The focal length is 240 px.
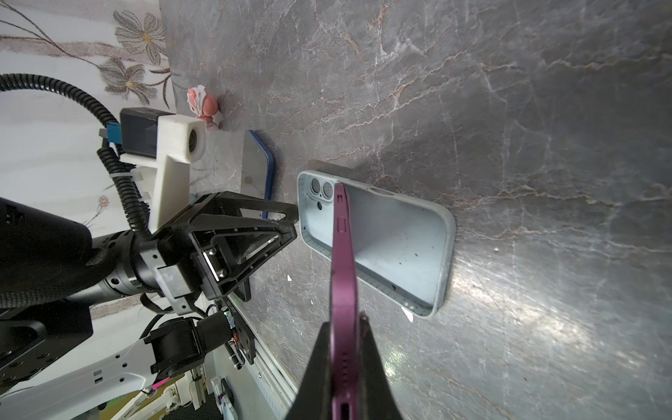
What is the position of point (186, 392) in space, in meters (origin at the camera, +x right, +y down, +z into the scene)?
(-0.750, 0.846, 1.120)

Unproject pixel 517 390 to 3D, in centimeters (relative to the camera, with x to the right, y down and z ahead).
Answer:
(9.7, 9.9, 13.3)

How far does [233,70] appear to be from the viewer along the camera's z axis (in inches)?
12.52

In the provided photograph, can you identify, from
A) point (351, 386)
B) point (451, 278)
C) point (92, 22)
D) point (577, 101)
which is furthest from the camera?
point (92, 22)

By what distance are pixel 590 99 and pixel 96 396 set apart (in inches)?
23.65

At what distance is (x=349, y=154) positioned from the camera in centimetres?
19.3

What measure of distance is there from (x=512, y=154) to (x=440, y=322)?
109mm

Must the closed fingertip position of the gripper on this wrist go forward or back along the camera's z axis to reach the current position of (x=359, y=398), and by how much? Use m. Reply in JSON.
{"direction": "back", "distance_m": 0.033}

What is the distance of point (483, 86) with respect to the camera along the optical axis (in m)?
0.119

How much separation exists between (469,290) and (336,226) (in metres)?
0.095

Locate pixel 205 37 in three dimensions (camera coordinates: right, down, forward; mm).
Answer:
(-219, -241, 372)

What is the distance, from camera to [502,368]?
13.7 cm

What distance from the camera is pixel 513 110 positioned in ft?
0.368

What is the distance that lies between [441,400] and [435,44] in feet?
0.722

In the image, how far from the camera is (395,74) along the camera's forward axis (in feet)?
0.498

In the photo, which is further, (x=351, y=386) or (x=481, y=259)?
(x=481, y=259)

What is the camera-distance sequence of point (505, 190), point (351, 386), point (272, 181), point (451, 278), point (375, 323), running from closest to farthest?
point (351, 386)
point (505, 190)
point (451, 278)
point (375, 323)
point (272, 181)

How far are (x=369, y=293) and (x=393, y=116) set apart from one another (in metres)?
0.136

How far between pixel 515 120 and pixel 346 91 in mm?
115

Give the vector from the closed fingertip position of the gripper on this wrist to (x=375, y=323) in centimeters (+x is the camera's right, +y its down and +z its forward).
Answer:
(2.8, 4.9, 11.2)

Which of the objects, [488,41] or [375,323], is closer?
[488,41]

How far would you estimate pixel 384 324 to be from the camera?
0.199 m

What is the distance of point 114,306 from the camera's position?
636 millimetres

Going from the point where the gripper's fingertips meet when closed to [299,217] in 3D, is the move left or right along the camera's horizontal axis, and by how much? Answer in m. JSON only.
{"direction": "left", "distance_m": 0.045}

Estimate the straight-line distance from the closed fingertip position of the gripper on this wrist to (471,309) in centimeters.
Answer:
9.3

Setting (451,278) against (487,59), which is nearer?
(487,59)

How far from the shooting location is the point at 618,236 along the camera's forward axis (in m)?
0.095
